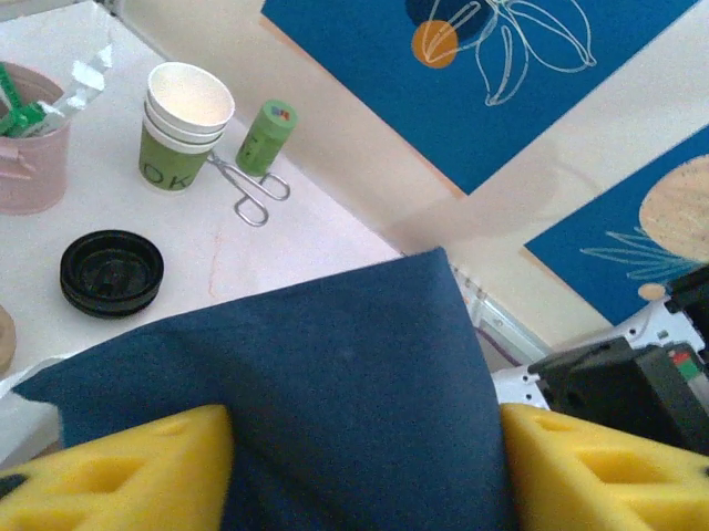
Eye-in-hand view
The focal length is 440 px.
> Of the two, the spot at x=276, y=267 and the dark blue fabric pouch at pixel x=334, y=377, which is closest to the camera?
The dark blue fabric pouch at pixel x=334, y=377.
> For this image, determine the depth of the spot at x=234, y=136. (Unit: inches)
26.0 in.
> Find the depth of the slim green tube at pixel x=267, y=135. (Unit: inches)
22.7 in.
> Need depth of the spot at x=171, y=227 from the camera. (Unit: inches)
20.9 in.
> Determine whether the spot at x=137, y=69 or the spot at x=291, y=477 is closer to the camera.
The spot at x=291, y=477.
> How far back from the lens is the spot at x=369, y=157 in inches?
28.1 in.
